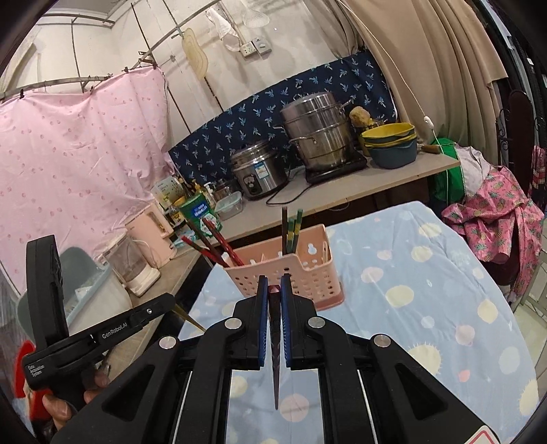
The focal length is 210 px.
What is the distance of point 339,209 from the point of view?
0.773 metres

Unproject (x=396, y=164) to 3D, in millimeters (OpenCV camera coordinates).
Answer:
(467, -252, 691)

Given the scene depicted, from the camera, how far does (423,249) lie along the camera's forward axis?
373 millimetres

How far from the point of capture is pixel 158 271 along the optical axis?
71.1 centimetres

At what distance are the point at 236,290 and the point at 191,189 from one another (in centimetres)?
107.1

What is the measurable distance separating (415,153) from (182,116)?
1.411m

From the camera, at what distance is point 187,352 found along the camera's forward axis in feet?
0.219

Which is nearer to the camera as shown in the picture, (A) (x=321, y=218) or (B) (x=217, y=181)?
(A) (x=321, y=218)

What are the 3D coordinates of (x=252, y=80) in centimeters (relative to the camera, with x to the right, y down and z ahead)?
(-14.2, -92.7, 107.6)

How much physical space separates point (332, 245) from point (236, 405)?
0.426 m

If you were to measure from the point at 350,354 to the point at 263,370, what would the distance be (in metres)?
0.324

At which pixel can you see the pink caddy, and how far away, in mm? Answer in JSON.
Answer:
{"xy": [301, 273], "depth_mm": 340}

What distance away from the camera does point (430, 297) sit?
278 mm

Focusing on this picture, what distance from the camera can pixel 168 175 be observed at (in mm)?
1299

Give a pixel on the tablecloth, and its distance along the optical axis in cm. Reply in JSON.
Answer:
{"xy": [444, 307], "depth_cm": 24.5}

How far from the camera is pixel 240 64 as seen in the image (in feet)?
3.352

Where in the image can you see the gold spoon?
(186, 316)

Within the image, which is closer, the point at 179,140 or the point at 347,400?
the point at 347,400

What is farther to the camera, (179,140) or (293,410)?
(179,140)

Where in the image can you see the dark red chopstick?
[275, 359]

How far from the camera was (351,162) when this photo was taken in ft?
2.729
